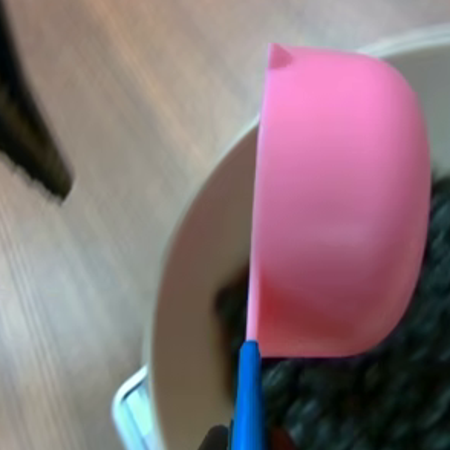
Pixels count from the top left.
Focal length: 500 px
Would the pink scoop @ (342, 159) go between two walls 21 millimetres apart? Reply YES or NO. -> NO
